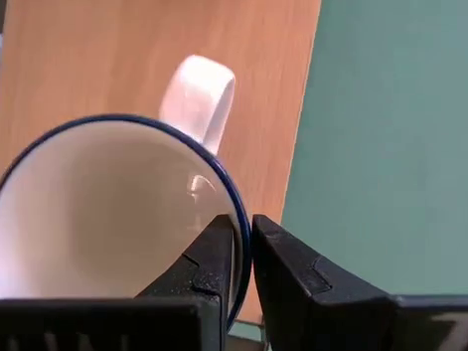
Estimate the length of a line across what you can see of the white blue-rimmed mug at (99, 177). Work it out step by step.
Actual span ≈ 7.4 cm
Opposite edges: (9, 168), (238, 192)
Apparent span = √((238 - 9)² + (192 - 168)²) = 230 px
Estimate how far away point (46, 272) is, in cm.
11.3
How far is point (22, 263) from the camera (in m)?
0.109
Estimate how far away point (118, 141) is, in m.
0.110
